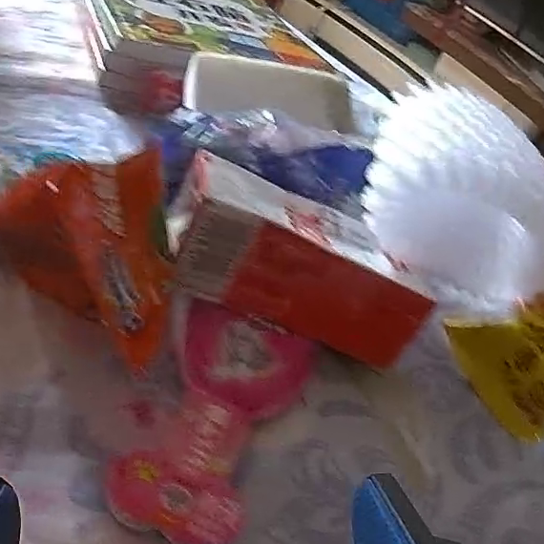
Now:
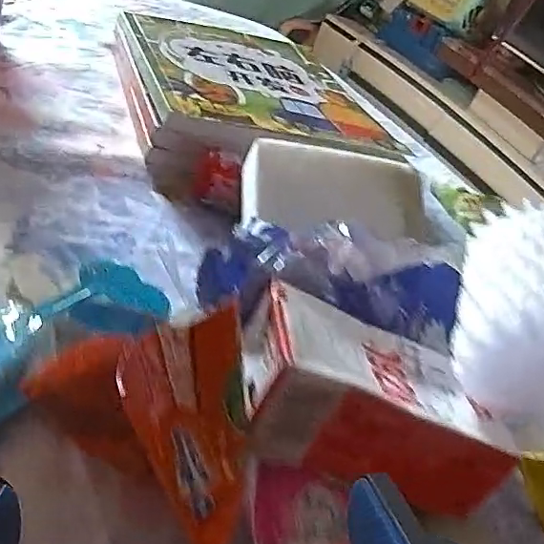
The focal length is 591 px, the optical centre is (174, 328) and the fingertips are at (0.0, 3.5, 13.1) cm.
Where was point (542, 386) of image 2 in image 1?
[454, 237]
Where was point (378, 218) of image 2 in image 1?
[304, 114]
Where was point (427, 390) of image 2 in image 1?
[344, 245]
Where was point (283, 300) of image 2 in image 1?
[207, 161]
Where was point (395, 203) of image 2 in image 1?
[322, 106]
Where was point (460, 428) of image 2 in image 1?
[374, 269]
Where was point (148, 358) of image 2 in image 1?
[83, 192]
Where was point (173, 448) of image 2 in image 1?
[104, 268]
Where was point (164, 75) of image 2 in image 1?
[117, 11]
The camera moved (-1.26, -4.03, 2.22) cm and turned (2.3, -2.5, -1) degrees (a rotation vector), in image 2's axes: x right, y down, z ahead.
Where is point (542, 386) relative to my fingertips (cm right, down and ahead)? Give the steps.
Same point in image 1: (454, 237)
Lens distortion: too large to triangulate
Depth ≈ 15.8 cm
Right of the camera ≈ 11.5 cm
Down from the camera ≈ 1.8 cm
Offset = (right, down, depth) − fingertips = (11.5, 1.8, 15.8) − (0.0, 3.5, 13.1) = (11.5, -1.7, 2.7) cm
Between the fingers? no
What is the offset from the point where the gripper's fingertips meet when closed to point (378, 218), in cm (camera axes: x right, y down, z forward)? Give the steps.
Same point in image 1: (304, 114)
Lens distortion: too large to triangulate
Depth ≈ 27.8 cm
Right of the camera ≈ 10.2 cm
Down from the camera ≈ -5.5 cm
Offset = (right, down, depth) − fingertips = (10.2, -5.5, 27.8) − (0.0, 3.5, 13.1) = (10.2, -9.0, 14.7) cm
Between the fingers? no
